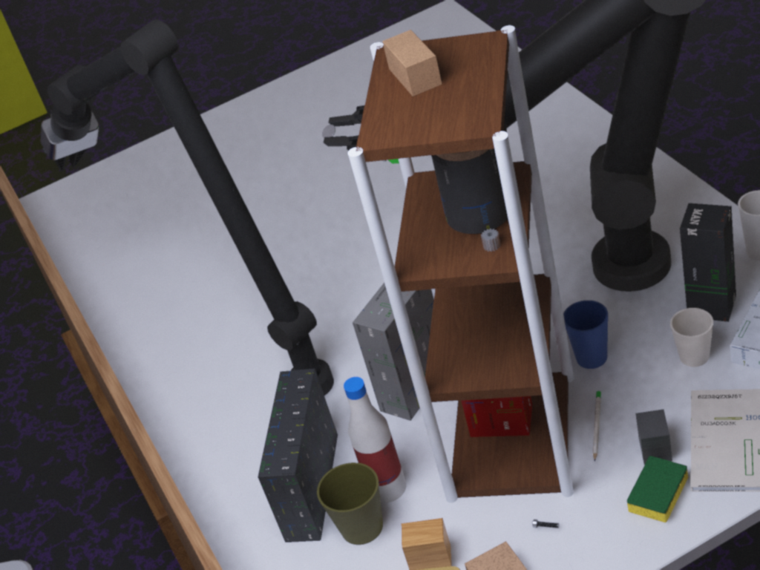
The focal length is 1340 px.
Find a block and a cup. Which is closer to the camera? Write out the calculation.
Block: at (426, 544), depth ≈ 187.8 cm
Cup: at (588, 332), depth ≈ 208.1 cm
Comparison: 187.8 < 208.1
Closer: block
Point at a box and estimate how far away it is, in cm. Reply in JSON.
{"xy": [412, 62], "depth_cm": 162.9}
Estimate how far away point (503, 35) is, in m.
1.713
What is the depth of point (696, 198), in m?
2.404
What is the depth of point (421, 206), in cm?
183.4
